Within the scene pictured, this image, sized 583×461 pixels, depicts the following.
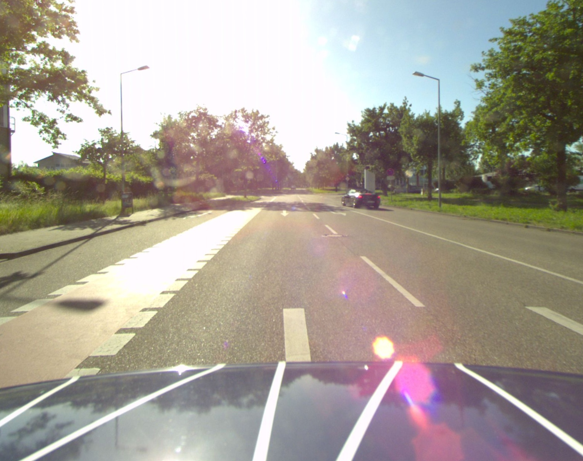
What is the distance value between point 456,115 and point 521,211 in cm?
1049

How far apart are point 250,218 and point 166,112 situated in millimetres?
21202

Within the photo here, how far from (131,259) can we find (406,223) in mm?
11502

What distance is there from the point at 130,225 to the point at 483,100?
19.1m

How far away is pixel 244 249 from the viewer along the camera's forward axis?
371 inches

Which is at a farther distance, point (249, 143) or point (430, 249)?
point (249, 143)

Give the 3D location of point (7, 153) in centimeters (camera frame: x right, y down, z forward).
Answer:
(-2073, -560, 2405)

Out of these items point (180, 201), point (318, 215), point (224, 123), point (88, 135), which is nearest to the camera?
point (318, 215)

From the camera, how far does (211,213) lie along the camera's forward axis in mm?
21925

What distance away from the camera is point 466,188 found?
4078 cm

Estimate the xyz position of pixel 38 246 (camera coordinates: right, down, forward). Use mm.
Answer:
(-7472, 437, 10079)

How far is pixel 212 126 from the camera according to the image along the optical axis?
4238cm

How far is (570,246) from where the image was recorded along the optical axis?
33.1 ft

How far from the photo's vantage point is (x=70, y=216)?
15.2 metres

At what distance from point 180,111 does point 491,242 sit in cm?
4271

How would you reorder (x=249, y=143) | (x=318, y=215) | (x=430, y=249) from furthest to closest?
1. (x=249, y=143)
2. (x=318, y=215)
3. (x=430, y=249)

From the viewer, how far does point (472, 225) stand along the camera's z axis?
15.1 meters

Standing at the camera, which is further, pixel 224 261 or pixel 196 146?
pixel 196 146

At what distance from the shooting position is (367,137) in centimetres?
3592

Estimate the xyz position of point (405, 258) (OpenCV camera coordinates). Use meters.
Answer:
(2.63, 0.60, 8.12)

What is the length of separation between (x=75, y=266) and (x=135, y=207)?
49.7 ft

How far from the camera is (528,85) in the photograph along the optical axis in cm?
1315

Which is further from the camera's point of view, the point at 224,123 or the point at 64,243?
the point at 224,123
